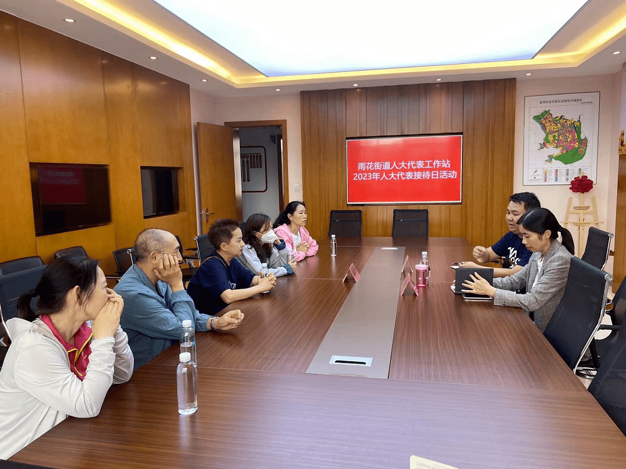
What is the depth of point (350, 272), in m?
3.139
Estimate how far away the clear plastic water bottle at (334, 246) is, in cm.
427.7
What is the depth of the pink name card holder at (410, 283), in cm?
273.6
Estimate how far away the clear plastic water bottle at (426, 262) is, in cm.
325.4
